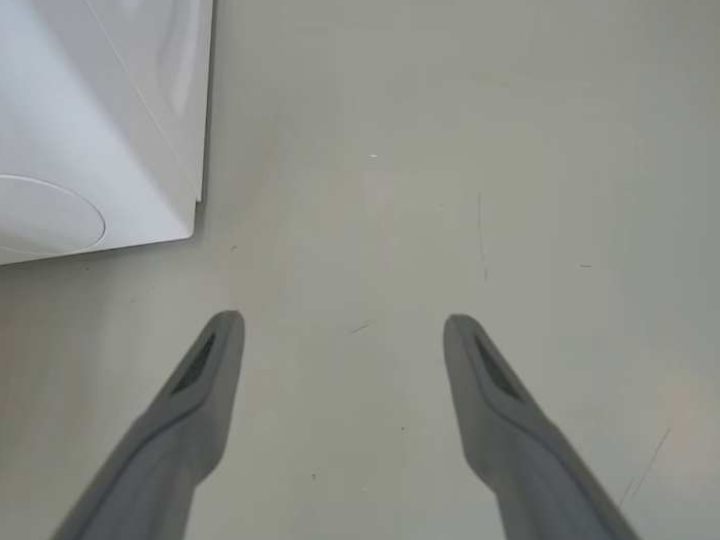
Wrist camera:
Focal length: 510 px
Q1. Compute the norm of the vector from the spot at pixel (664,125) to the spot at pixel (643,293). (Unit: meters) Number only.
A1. 0.158

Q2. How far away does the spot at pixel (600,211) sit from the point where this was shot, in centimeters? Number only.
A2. 39.8

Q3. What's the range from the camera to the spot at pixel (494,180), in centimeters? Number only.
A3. 42.0

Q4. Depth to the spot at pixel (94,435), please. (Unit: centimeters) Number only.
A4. 36.2

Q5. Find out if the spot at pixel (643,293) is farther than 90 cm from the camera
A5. No

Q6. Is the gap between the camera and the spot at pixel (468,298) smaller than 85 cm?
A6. Yes

